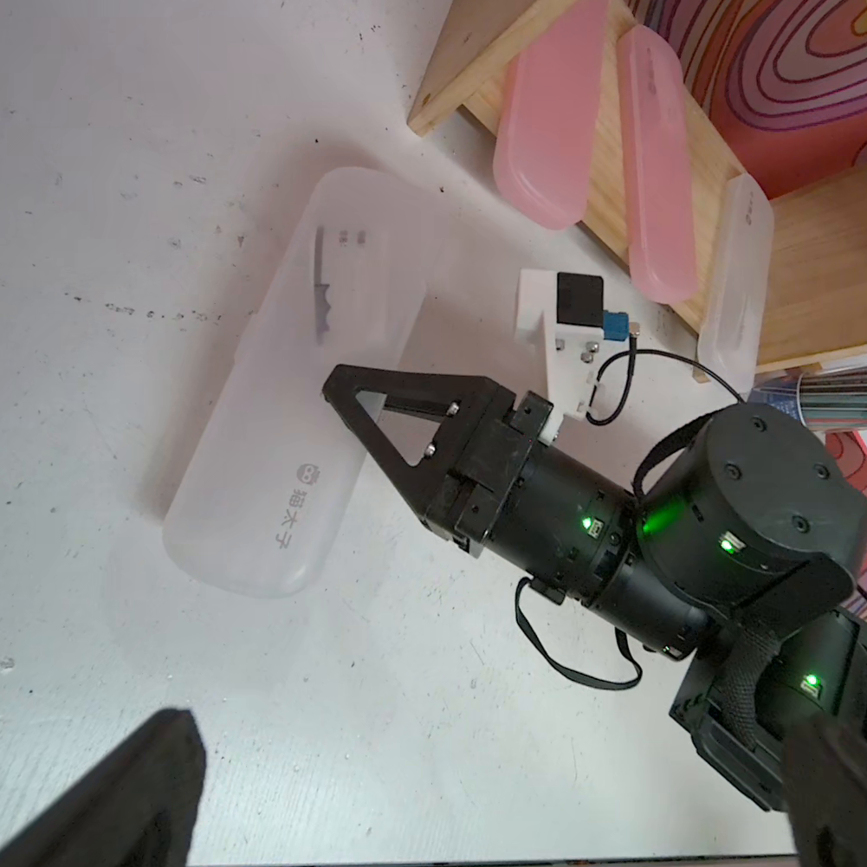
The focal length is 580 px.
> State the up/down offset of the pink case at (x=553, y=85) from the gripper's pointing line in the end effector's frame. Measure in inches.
up: 3.9 inches
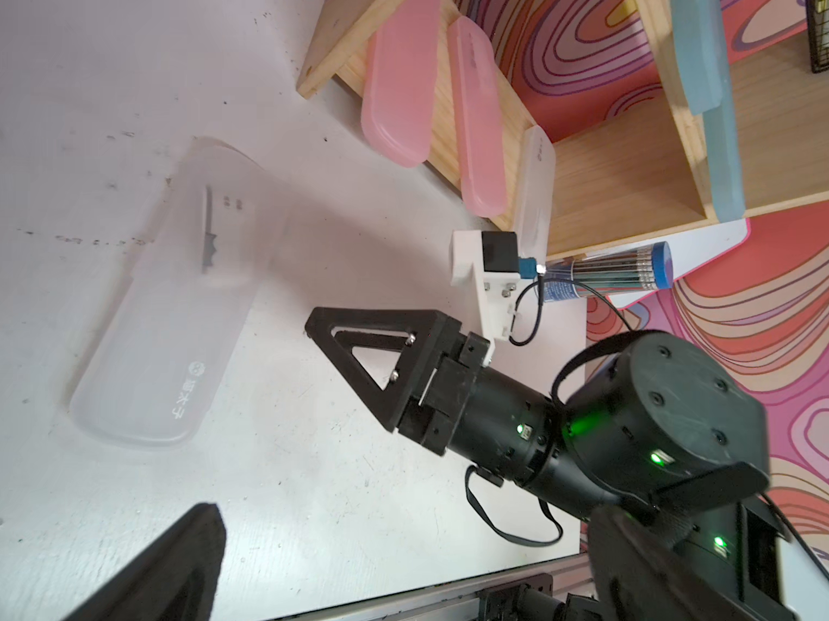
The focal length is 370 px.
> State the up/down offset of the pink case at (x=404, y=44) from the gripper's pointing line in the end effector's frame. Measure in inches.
up: 5.9 inches
